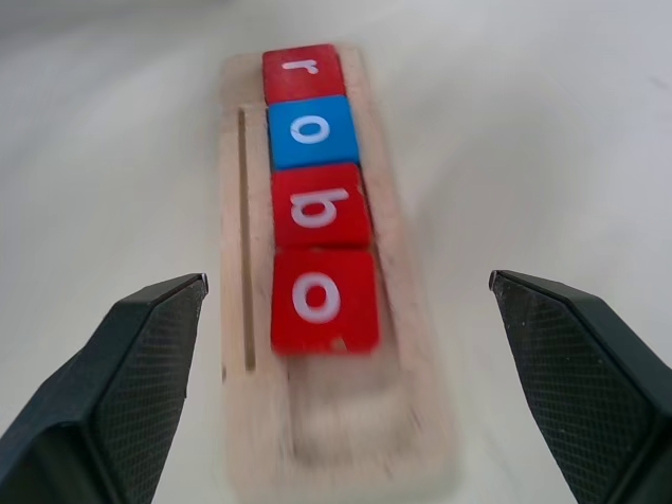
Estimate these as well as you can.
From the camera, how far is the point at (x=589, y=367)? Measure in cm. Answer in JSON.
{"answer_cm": 6.7}
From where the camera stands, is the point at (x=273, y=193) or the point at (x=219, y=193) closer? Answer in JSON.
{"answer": "point at (x=273, y=193)"}
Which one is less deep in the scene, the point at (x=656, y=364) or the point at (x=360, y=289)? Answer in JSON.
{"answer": "point at (x=656, y=364)"}
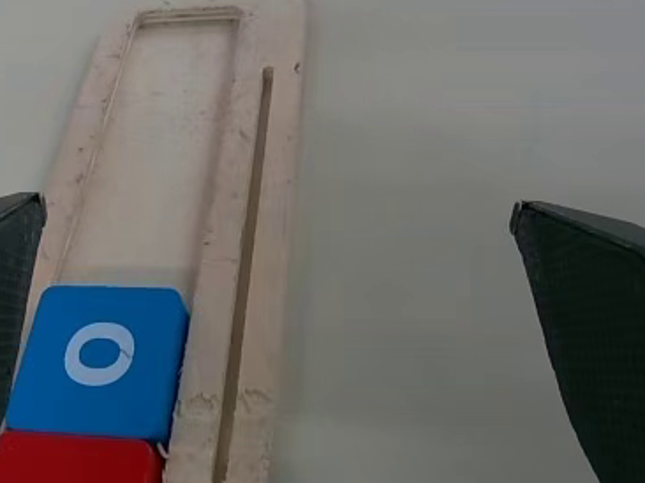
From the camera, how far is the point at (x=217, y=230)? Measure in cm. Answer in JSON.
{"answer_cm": 15.7}
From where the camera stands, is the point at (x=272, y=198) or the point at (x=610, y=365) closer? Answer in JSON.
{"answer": "point at (x=610, y=365)"}
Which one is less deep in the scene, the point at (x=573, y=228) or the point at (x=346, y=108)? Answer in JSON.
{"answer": "point at (x=573, y=228)"}
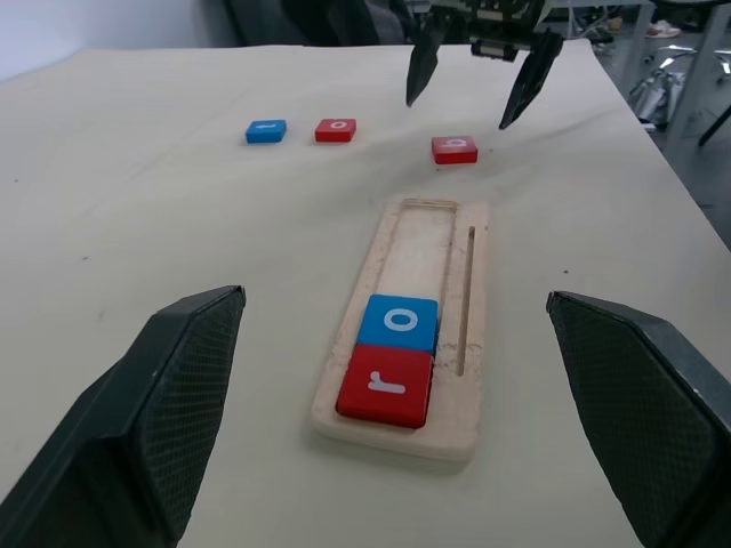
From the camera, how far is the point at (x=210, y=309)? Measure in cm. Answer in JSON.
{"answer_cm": 8.1}
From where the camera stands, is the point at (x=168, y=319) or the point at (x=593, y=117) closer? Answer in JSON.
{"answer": "point at (x=168, y=319)"}
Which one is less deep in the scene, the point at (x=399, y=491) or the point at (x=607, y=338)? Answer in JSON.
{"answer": "point at (x=607, y=338)"}
